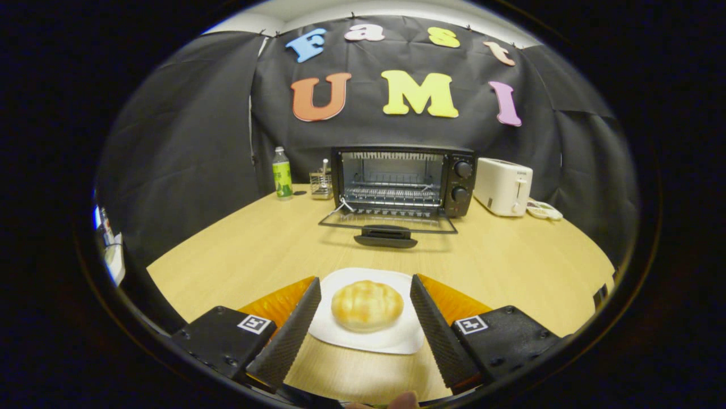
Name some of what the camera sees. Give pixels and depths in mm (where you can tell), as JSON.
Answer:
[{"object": "small wire holder", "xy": [321, 183]}, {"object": "green-labelled bottle", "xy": [282, 173], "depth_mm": 562}, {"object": "golden bread bun", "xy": [366, 305], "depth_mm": 152}, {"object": "black toaster oven", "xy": [404, 180]}, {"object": "wooden table", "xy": [510, 267], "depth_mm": 227}, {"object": "white square plate", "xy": [397, 341], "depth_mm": 139}]

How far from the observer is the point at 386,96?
68.1 cm

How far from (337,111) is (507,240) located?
84.9 centimetres

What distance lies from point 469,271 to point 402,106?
2.553ft

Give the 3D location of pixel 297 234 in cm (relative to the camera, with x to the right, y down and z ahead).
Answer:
(-15.5, 5.6, 38.4)

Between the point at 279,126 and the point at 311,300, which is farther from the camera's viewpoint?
the point at 279,126

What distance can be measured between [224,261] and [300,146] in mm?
707

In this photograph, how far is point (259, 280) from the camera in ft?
0.764

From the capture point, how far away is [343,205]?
17.40 inches

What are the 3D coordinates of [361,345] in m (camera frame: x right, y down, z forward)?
(-0.007, 0.150, 0.136)

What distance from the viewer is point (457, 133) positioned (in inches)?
26.95

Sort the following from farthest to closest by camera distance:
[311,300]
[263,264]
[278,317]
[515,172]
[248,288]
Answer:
[515,172] → [263,264] → [248,288] → [311,300] → [278,317]

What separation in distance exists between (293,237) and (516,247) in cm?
46.7

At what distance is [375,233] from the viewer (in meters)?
0.324

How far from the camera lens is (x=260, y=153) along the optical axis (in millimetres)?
839

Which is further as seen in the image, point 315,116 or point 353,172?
point 315,116

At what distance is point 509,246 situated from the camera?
0.285 meters

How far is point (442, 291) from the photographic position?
0.358ft
